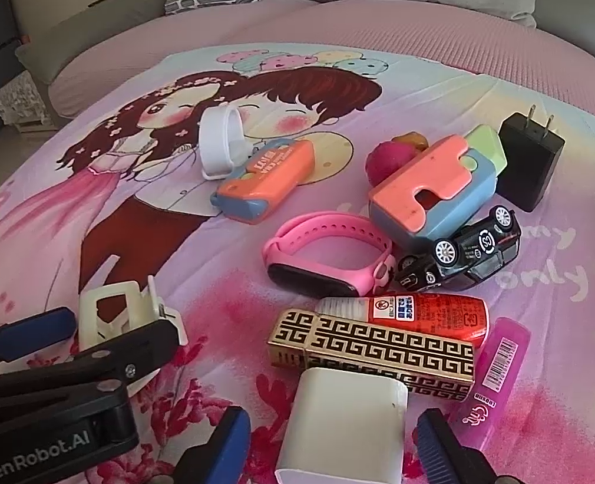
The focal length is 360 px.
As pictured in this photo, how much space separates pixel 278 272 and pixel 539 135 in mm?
174

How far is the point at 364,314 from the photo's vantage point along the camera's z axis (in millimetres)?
146

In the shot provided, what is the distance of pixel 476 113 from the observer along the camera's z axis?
0.279 meters

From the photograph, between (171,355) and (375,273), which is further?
(375,273)

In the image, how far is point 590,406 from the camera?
4.38 inches

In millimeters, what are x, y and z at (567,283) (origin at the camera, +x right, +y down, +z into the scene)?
(148, 15, 159)

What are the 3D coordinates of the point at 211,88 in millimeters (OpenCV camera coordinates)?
(-93, -167, 358)

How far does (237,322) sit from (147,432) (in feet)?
0.221

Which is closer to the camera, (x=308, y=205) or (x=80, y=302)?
(x=80, y=302)

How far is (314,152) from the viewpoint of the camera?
0.857ft

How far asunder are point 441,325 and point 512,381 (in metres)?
0.040

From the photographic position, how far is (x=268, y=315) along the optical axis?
16.9 cm

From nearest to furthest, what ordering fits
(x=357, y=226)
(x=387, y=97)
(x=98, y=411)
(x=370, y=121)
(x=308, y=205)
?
(x=98, y=411)
(x=357, y=226)
(x=308, y=205)
(x=370, y=121)
(x=387, y=97)

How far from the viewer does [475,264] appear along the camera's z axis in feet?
0.485

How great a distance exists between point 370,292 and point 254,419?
7.8 cm

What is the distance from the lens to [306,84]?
0.335 m

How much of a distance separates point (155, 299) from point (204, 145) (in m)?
0.125

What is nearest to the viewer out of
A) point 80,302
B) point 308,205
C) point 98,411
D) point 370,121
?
point 98,411

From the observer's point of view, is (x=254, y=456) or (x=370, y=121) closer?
(x=254, y=456)

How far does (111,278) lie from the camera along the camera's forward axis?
0.663 ft

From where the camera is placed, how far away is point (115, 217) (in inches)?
9.46

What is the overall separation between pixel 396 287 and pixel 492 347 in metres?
0.055

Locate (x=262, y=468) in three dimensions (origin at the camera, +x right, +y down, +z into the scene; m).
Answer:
(-0.015, 0.085, 0.119)
